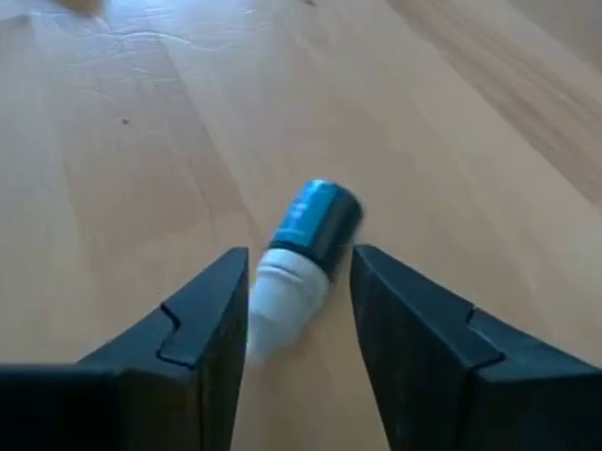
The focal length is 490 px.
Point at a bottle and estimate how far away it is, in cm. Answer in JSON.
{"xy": [304, 248], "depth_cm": 11.7}
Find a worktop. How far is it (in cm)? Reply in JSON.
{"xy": [76, 211], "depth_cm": 14.8}
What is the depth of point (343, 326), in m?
0.123
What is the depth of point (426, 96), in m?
0.172
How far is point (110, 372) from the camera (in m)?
0.036
